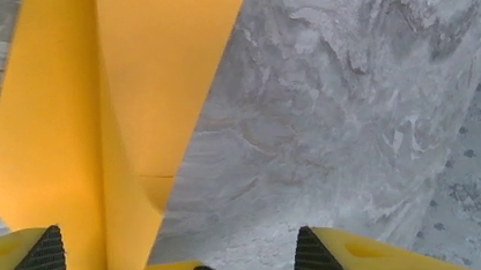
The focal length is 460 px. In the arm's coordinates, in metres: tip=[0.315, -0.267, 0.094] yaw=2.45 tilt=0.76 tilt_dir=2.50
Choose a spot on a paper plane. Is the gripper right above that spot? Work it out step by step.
Paper plane: at (88, 94)
Spot straight below the gripper: (10, 117)
Error right in the image ≈ 0.029 m
Error up in the image ≈ -0.001 m
Image right, in the arm's axes = (cos(yaw), sin(yaw)) = (cos(2.45), sin(2.45)) = (-0.770, 0.638)
Image up, in the arm's axes = (-sin(yaw), cos(yaw)) = (-0.638, -0.770)
Move = error right * image right + error up * image up = 0.029 * (-0.770, 0.638) + (-0.001) * (-0.638, -0.770) = (-0.022, 0.019) m
New position = tip + move = (0.315, -0.267) + (-0.022, 0.019) = (0.293, -0.248) m
Distance to move = sqrt((-0.022)^2 + 0.019^2) = 0.029 m
Lined up (within 0.02 m)? 0.029 >= 0.02, so no
